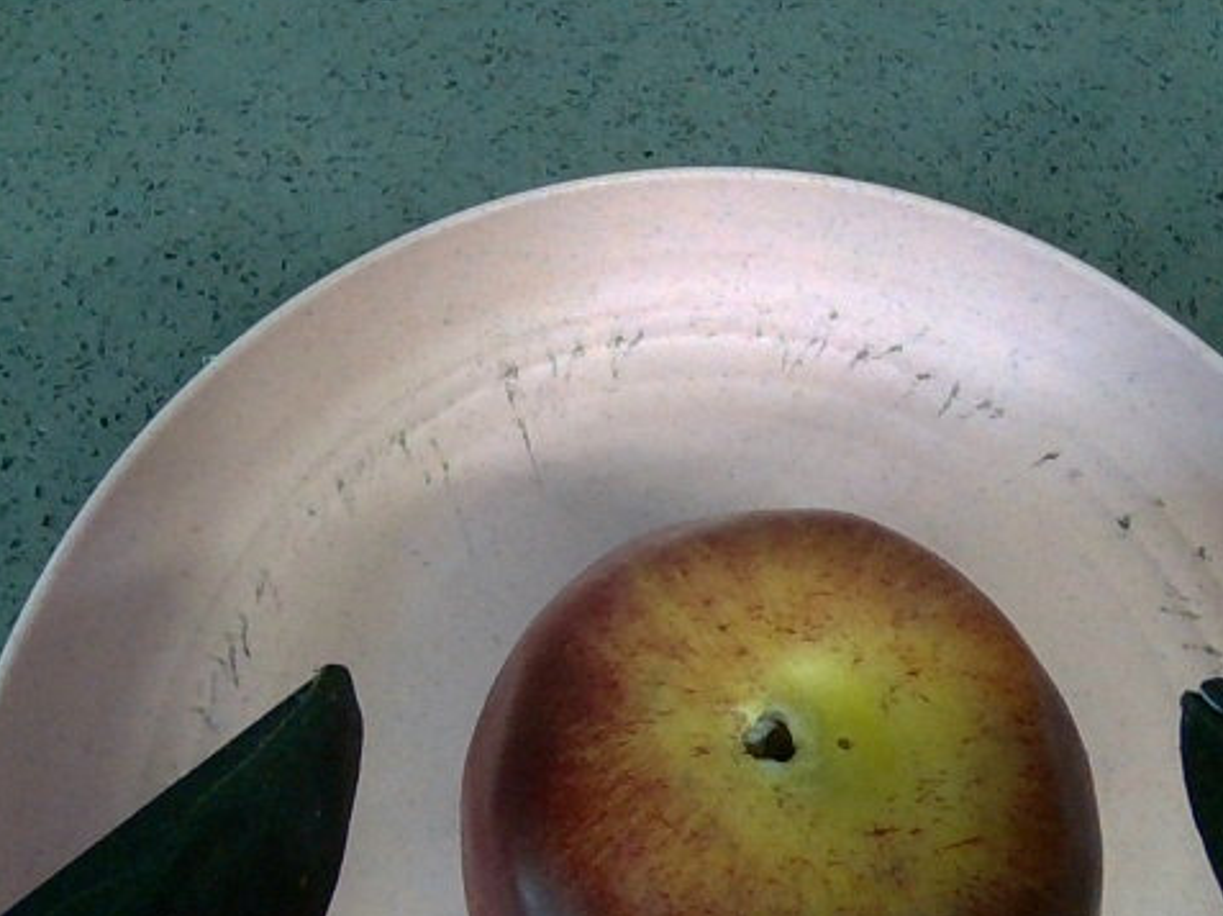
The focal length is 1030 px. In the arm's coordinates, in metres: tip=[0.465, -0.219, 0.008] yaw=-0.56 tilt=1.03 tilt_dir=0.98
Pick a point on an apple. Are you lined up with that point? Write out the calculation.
Apple: at (785, 801)
Going straight down, the gripper lands at: (752, 718)
Offset right in the image ~ 0.003 m
Offset up in the image ~ -0.009 m
Image right, in the arm's axes = (cos(yaw), sin(yaw)) = (cos(-0.56), sin(-0.56)) = (0.847, -0.531)
Image up, in the arm's axes = (-sin(yaw), cos(yaw)) = (0.531, 0.847)
Move = offset right * image right + offset up * image up = 0.003 * (0.847, -0.531) + (-0.009) * (0.531, 0.847) = (-0.002, -0.009) m
Goal = tip + move = (0.465, -0.219) + (-0.002, -0.009) = (0.463, -0.228) m
Length of the move = sqrt((-0.002)**2 + (-0.009)**2) = 0.009 m
Lined up (within 0.02 m)? 0.009 < 0.02, so yes
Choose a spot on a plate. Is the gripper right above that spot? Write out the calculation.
Plate: at (619, 378)
Going straight down, the gripper lands at: (752, 718)
Offset right in the image ~ -0.014 m
Offset up in the image ~ 0.083 m
Image right, in the arm's axes = (cos(yaw), sin(yaw)) = (cos(-0.56), sin(-0.56)) = (0.847, -0.531)
Image up, in the arm's axes = (-sin(yaw), cos(yaw)) = (0.531, 0.847)
Move = offset right * image right + offset up * image up = -0.014 * (0.847, -0.531) + 0.083 * (0.531, 0.847) = (0.032, 0.078) m
Goal = tip + move = (0.465, -0.219) + (0.032, 0.078) = (0.497, -0.141) m
Length of the move = sqrt(0.032**2 + 0.078**2) = 0.084 m
Lined up (within 0.02 m)? 0.084 >= 0.02, so no
